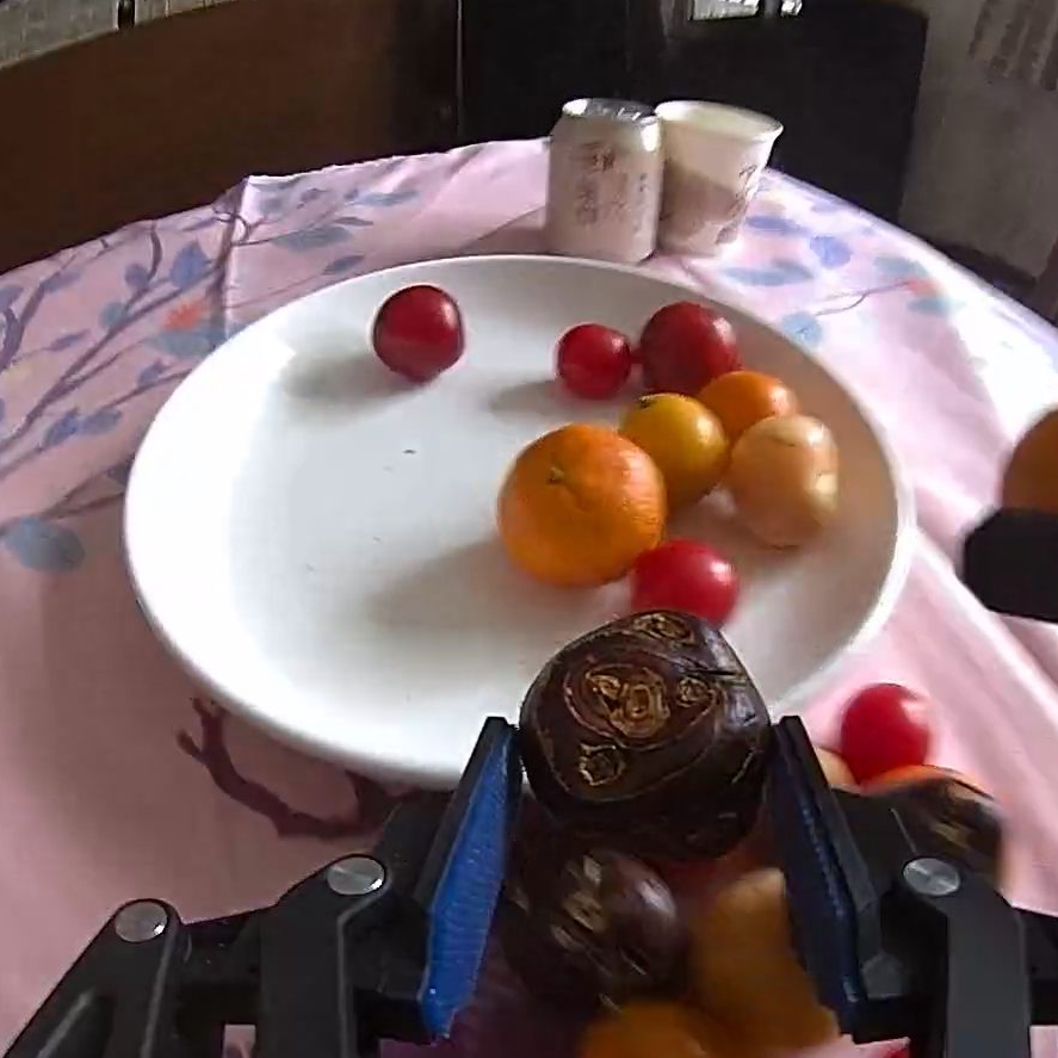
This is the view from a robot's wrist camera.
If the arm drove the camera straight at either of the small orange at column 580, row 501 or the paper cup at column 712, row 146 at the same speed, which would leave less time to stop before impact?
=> the small orange
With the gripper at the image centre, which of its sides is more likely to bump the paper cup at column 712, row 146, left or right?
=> right
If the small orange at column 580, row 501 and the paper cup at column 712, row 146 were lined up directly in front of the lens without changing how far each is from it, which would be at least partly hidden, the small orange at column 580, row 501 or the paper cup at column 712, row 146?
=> the paper cup
